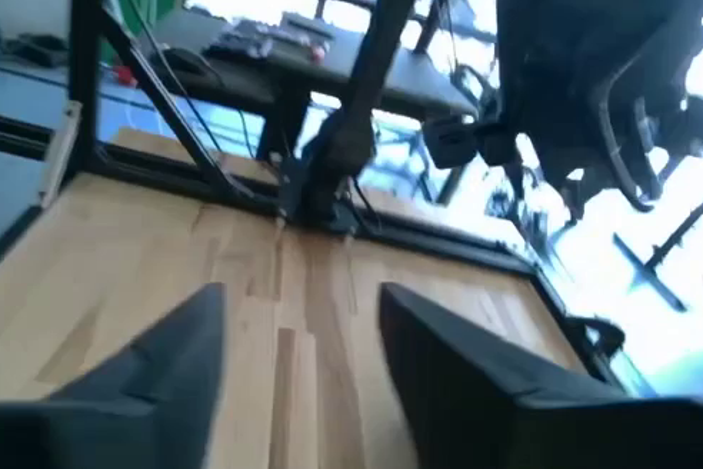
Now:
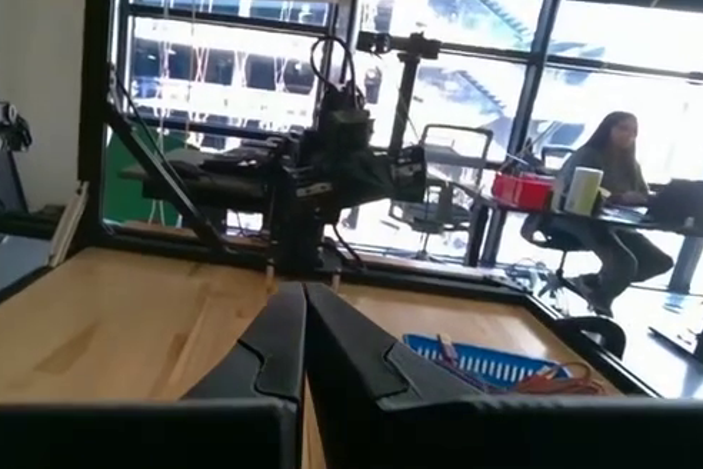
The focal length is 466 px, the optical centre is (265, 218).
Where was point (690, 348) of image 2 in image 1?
[642, 255]
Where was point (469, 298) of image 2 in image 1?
[478, 267]
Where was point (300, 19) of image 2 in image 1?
out of view
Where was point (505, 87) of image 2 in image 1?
out of view
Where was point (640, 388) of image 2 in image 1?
hidden
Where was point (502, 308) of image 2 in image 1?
[510, 284]
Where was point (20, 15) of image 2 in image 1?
out of view
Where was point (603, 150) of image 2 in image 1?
hidden
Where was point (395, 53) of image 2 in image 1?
out of view
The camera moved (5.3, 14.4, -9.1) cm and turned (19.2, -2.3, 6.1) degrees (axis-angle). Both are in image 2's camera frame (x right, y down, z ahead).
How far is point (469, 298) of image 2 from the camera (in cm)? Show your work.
In image 1: (478, 267)
Lens distortion: small
With the camera's turn undone = (478, 267) rotated by (-19.2, 2.3, -6.1) degrees = (535, 412)
Parallax in y = 412 - 298 = 114 px
Pixels from centre = 412 - 218 = 194 px
Depth = (focal length · move down - pixels from centre · move ahead) / parallax = (466 · 14.4 - 194 · (-9.1)) / 114 = (6710.4 - (-1765.4)) / 114 = 8475.8 / 114 = 74.3 cm
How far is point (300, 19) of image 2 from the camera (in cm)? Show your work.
In image 1: out of view, so can't triangulate
Depth by eye ≈ 346.3 cm
